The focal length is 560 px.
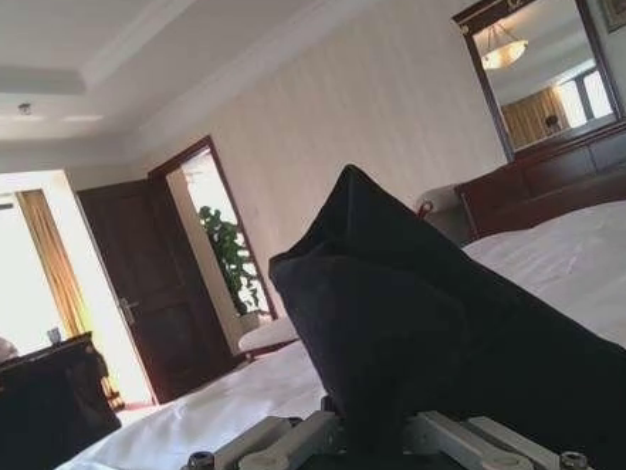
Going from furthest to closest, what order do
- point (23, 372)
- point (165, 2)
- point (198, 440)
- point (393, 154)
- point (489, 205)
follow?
point (393, 154) > point (165, 2) > point (489, 205) > point (23, 372) > point (198, 440)

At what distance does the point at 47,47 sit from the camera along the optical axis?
144.91 inches

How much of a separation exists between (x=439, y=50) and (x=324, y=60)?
2.963 feet

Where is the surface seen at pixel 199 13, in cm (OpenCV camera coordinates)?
(-71.6, -139.9, 367.1)

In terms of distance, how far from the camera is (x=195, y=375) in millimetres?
5159

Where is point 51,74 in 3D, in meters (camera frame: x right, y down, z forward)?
(-1.801, -1.103, 4.010)

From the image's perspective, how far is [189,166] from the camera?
533.5 centimetres

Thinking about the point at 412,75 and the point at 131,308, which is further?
the point at 131,308

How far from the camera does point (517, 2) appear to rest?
3.341 meters

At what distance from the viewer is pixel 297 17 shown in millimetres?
4155

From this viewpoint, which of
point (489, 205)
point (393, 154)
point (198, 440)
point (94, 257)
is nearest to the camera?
point (198, 440)

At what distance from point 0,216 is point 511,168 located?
4244 mm

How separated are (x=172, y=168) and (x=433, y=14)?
2.765 m

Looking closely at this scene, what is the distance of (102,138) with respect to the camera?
523.7 cm

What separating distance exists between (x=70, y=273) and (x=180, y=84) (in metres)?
2.002

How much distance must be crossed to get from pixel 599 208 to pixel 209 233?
434.8 centimetres

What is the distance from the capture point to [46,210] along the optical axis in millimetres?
5158

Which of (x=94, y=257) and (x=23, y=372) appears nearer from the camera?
(x=23, y=372)

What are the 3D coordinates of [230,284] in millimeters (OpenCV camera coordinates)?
(-810, 500, 5536)

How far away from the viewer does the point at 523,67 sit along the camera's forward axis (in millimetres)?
3406

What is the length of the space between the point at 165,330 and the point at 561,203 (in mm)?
3578

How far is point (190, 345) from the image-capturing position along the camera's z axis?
523.6 centimetres

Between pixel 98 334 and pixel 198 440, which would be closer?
pixel 198 440
